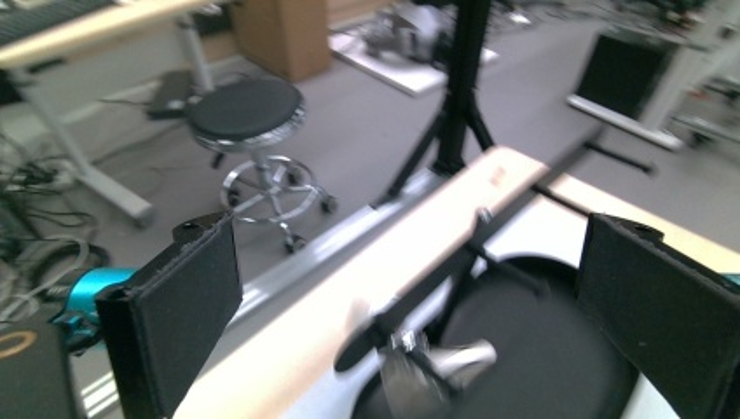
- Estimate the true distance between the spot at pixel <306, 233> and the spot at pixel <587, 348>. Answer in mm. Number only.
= 1030
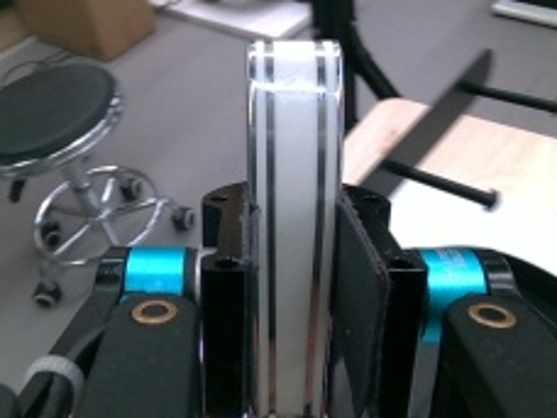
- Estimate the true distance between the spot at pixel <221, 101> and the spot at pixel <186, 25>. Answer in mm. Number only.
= 603
